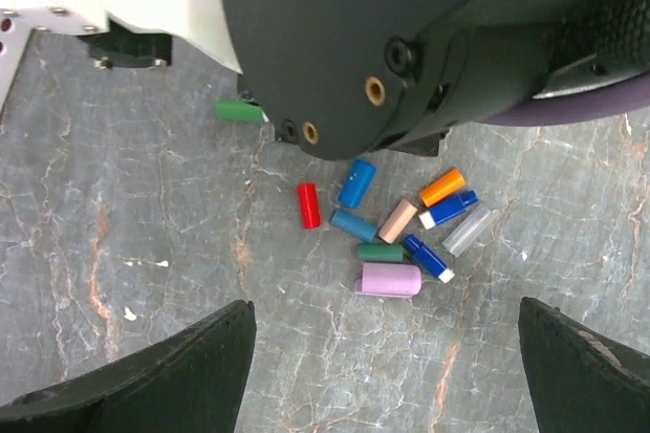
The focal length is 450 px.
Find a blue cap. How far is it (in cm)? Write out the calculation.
Location: (363, 171)
Edges: (346, 205), (367, 162)
Apparent size = sqrt((367 - 346)^2 + (205 - 162)^2) = 48 px
True size ≈ 3.2 cm
Distance from the camera = focal length * true size / apparent size = 450 * 3.2 / 48 = 30.0 cm
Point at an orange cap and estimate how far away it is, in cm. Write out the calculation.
Location: (443, 187)
Edges: (423, 200), (461, 175)
Apparent size = sqrt((461 - 423)^2 + (200 - 175)^2) = 45 px
True size ≈ 3.1 cm
Distance from the camera = focal length * true size / apparent size = 450 * 3.1 / 45 = 31.0 cm
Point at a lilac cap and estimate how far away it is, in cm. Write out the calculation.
Location: (391, 280)
Edges: (362, 278), (421, 282)
Apparent size = sqrt((421 - 362)^2 + (282 - 278)^2) = 59 px
True size ≈ 4.0 cm
Distance from the camera = focal length * true size / apparent size = 450 * 4.0 / 59 = 30.5 cm
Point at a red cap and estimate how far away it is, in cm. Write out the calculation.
Location: (307, 196)
Edges: (305, 184), (312, 228)
Apparent size = sqrt((312 - 305)^2 + (228 - 184)^2) = 45 px
True size ≈ 3.0 cm
Distance from the camera = focal length * true size / apparent size = 450 * 3.0 / 45 = 30.0 cm
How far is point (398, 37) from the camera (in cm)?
6.7
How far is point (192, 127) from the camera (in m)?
0.303
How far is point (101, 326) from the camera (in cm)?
32.9
